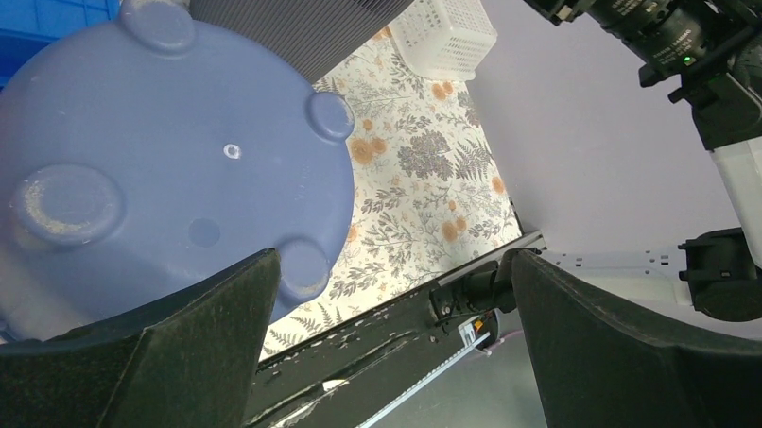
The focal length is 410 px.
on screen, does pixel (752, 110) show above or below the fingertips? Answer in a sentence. Pixel (752, 110) appears above the fingertips in the image.
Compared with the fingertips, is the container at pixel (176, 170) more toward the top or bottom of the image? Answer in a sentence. The container at pixel (176, 170) is nearer the top of the image than the fingertips.
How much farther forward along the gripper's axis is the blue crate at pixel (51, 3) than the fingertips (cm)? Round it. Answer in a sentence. Only counting the approach direction, the blue crate at pixel (51, 3) is forward of the fingertip plane by 28 centimeters.
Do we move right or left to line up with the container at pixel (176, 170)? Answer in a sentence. The container at pixel (176, 170) is positioned to the gripper's left.
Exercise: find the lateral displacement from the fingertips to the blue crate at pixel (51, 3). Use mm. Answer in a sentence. The off-center distance of the blue crate at pixel (51, 3) from the gripper centerline is 308 millimeters to the left.
